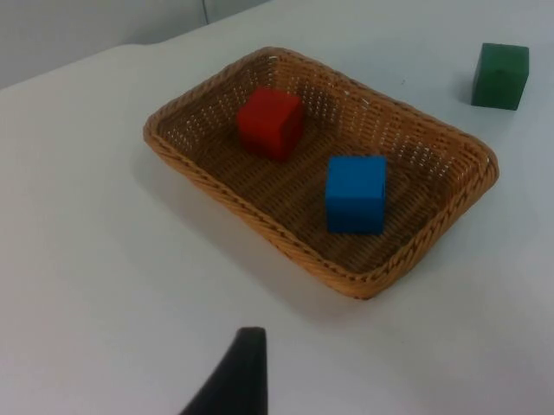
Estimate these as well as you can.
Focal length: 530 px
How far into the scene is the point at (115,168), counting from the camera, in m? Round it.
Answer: 0.58 m.
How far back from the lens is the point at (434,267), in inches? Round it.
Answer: 18 in.
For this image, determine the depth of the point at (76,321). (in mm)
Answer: 457 mm.
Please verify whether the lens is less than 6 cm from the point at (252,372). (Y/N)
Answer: N.
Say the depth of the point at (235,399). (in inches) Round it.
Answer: 3 in.
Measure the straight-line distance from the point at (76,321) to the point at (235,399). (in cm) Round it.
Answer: 41 cm.
